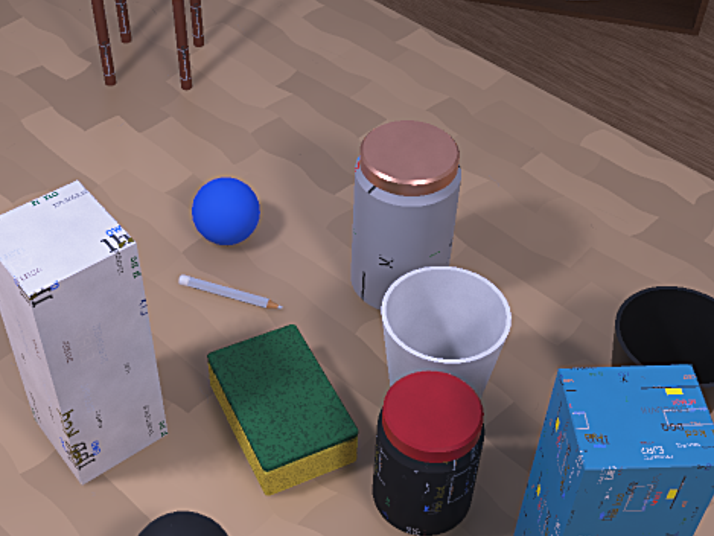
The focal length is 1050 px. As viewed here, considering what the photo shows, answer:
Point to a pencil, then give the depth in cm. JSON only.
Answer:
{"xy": [227, 293], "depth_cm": 83.6}

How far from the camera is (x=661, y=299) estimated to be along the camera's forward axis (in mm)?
739

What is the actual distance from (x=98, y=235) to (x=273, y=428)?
18.8 cm

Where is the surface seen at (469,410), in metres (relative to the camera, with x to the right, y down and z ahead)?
(0.069, 0.088, 0.648)

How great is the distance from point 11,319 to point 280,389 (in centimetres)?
19.1

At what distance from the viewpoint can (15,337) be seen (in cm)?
66.4

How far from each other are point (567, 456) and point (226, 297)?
37.6cm

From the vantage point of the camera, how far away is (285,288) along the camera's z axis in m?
0.851

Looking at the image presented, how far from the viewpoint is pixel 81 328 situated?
622mm

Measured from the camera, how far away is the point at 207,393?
0.775 metres

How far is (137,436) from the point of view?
0.725 meters

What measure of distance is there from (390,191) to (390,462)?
0.197 metres

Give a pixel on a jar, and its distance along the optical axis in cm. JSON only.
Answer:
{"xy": [402, 204], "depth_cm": 74.6}

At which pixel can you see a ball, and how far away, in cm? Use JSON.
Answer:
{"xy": [226, 210], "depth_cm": 84.3}

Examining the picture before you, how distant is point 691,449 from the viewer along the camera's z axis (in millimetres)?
518

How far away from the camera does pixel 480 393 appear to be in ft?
2.391

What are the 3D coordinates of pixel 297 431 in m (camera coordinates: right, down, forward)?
(-0.040, 0.111, 0.710)
